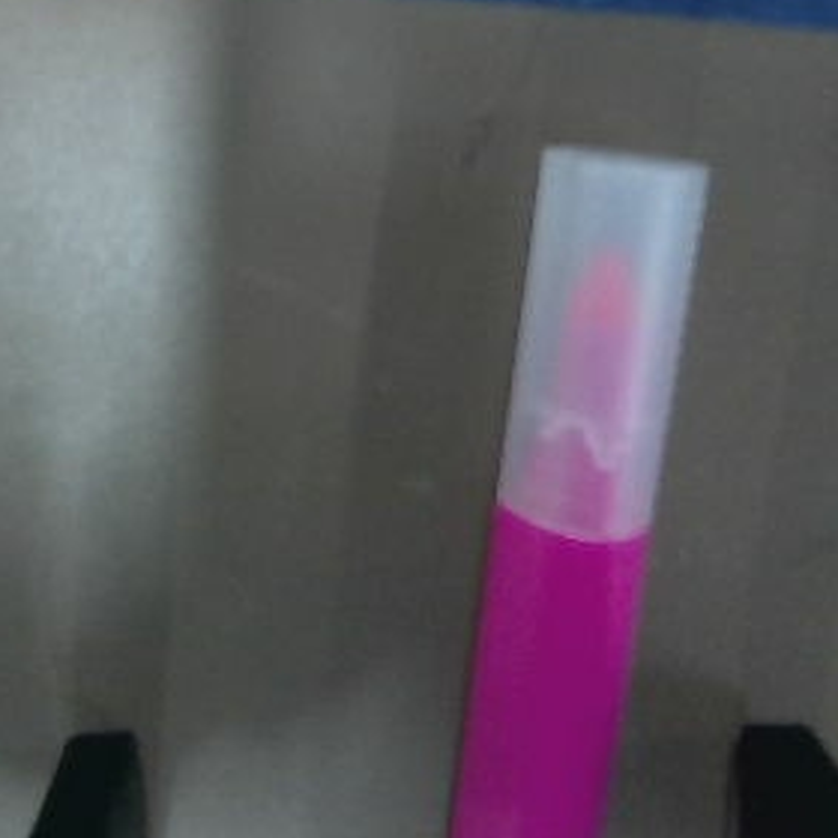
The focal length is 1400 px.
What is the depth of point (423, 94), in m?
0.138
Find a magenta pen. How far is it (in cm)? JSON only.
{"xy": [615, 216], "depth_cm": 13.8}
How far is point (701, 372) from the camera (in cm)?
14.6
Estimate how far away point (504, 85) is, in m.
0.138
